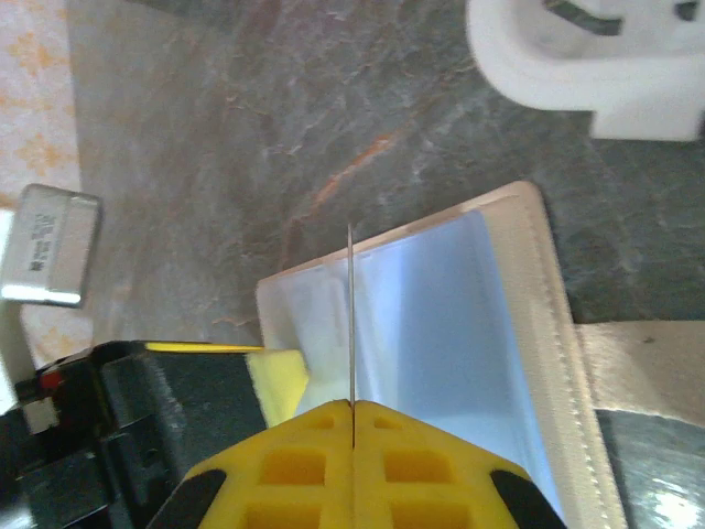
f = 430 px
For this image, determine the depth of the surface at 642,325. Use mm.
103 mm
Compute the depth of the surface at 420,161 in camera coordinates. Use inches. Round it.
6 in
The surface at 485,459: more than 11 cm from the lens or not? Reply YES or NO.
NO
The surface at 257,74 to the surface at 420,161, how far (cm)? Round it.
12 cm
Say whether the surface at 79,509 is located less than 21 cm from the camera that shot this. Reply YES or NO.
YES
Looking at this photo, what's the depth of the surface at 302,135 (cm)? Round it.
20 cm
